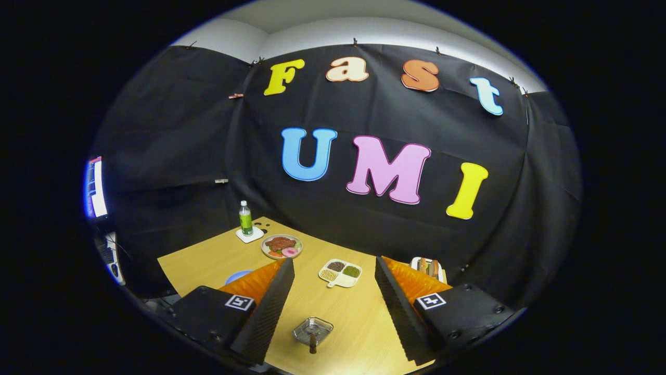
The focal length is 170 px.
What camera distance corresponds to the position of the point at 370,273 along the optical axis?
661 millimetres

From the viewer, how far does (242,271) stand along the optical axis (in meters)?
0.548

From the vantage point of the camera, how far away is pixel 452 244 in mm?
700

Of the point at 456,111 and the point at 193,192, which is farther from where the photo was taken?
the point at 193,192

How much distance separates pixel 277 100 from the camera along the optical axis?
2.636ft

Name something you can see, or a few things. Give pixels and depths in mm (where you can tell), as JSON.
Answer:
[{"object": "green bottle", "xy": [246, 217], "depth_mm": 780}, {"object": "screen", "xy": [95, 188]}, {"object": "wire cutlery holder", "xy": [311, 329]}, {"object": "blue plate", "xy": [238, 275]}, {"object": "wooden table", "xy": [359, 323]}]

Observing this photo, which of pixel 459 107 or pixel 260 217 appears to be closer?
pixel 459 107

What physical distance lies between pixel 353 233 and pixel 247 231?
1.874 feet

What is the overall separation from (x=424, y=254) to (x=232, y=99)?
1.688 metres

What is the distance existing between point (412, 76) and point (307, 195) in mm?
875

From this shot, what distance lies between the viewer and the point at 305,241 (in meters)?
0.884

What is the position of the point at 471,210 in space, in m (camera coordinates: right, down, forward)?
(0.632, 0.085, 0.623)

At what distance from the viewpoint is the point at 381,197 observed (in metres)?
0.769

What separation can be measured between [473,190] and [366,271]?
2.116ft

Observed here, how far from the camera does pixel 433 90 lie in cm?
52.1

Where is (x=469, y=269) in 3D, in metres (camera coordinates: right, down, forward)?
(0.774, 0.509, 0.686)

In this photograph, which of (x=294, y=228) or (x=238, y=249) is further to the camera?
(x=294, y=228)

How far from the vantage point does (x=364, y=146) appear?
2.368 feet
